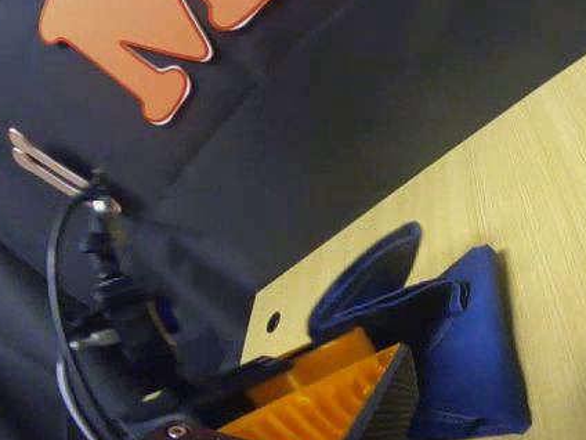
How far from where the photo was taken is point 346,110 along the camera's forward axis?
0.601m

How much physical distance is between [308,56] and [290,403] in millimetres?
510

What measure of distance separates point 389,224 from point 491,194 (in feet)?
0.693

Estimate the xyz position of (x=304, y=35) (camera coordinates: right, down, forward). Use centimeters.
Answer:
(-0.2, -25.3, 51.6)

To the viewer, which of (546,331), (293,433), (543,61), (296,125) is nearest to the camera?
(293,433)

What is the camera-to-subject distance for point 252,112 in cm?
63.9

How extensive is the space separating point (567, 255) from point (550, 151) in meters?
0.161

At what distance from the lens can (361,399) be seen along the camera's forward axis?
0.121 meters

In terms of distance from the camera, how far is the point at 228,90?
61.4 centimetres

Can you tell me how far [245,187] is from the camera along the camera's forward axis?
76.8 centimetres

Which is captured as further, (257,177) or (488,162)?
(257,177)

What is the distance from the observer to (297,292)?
852 millimetres

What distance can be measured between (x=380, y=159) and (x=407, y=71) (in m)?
0.177

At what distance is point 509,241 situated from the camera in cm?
41.9

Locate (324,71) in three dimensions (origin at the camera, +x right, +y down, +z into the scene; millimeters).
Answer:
(30, -215, 554)

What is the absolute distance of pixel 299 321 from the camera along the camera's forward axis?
78.9cm

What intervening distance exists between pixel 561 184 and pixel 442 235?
0.591 feet

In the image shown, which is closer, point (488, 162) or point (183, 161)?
point (488, 162)

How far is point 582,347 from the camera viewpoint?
280mm

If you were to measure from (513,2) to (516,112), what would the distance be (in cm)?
18.4

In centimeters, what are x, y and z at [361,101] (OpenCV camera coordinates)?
(8.8, -18.1, 58.4)

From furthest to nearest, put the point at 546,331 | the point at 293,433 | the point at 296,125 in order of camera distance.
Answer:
the point at 296,125 → the point at 546,331 → the point at 293,433

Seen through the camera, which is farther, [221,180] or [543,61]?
[221,180]
